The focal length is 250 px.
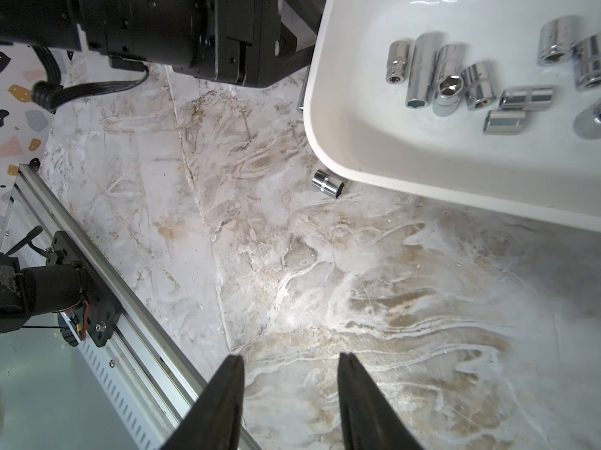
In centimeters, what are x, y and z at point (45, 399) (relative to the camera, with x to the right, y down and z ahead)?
(-43.9, 28.0, 42.0)

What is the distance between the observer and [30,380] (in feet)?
1.45

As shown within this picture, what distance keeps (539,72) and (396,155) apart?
3.96 inches

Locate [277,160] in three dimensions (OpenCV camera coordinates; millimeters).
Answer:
(-24, -62, 259)

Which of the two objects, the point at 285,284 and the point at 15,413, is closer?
the point at 285,284

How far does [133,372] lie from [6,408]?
0.41m

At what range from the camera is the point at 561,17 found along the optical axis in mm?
167

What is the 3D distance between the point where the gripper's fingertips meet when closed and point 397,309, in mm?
143

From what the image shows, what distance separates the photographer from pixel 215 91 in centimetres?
29.5

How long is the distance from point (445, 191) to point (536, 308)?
11.2 cm

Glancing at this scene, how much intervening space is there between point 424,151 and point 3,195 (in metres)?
0.77

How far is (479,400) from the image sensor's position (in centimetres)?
18.8

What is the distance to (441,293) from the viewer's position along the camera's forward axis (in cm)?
19.9

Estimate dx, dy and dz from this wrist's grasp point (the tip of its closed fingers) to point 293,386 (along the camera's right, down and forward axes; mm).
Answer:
(-4, 95, 149)

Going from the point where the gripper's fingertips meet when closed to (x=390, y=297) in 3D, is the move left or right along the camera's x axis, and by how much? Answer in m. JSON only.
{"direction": "right", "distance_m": 0.077}

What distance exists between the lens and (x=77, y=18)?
0.379 feet

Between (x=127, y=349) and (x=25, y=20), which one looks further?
(x=127, y=349)

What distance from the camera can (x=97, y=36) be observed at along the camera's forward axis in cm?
12.0

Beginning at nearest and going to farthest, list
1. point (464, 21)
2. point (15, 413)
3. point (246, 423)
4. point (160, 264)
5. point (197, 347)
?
point (464, 21), point (246, 423), point (197, 347), point (160, 264), point (15, 413)

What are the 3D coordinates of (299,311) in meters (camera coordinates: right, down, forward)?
(-0.001, 0.077, 0.244)

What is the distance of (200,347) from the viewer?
0.29 meters

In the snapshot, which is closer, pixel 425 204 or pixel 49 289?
pixel 425 204

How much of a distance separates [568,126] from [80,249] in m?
0.58

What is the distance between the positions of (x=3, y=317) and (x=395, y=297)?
441mm

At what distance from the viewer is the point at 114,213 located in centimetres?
36.4

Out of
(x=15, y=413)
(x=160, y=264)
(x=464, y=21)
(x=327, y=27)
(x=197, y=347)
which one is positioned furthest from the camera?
(x=15, y=413)

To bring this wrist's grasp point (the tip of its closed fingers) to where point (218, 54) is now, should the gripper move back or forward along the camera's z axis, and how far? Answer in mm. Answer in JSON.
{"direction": "forward", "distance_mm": 37}
